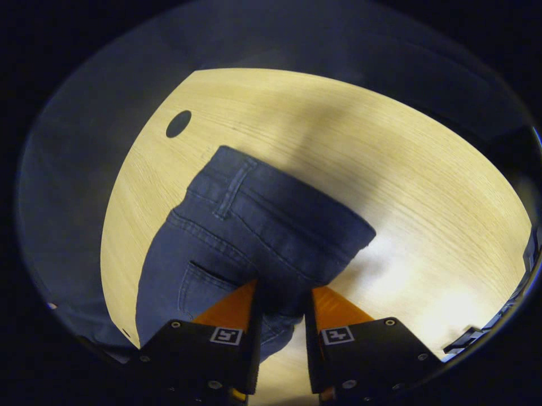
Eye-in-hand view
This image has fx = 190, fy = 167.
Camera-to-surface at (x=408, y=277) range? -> 10.9 cm.
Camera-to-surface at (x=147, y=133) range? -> 27.3 cm.
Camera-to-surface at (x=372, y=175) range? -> 13.7 cm.
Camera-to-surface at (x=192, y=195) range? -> 17.9 cm.
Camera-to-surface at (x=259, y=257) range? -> 14.1 cm.
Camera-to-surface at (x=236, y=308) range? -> 9.1 cm.
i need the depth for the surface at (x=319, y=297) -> 10.5 cm.
